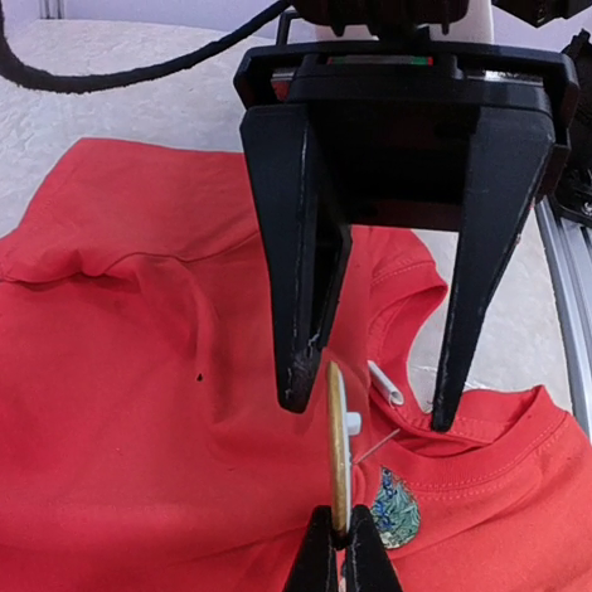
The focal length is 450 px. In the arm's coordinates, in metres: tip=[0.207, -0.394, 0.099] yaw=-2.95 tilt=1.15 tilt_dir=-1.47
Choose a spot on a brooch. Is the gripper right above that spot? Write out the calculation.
Brooch: pixel (338, 440)
Where the gripper would land: (339, 522)
Gap right in the image ≈ -0.004 m
Gap up in the image ≈ 0.013 m
Image right, in the arm's axes = (cos(yaw), sin(yaw)) = (cos(-2.95), sin(-2.95)) = (-0.982, -0.190)
Image up, in the arm's axes = (-sin(yaw), cos(yaw)) = (0.190, -0.982)
Move = gap right × image right + gap up × image up = -0.004 × (-0.982, -0.190) + 0.013 × (0.190, -0.982) = (0.006, -0.012) m
Goal = tip + move = (0.207, -0.394) + (0.006, -0.012) = (0.213, -0.406) m
Distance to move = √(0.006² + (-0.012)²) = 0.013 m
Lined up (within 0.02 m)? 0.013 < 0.02, so yes
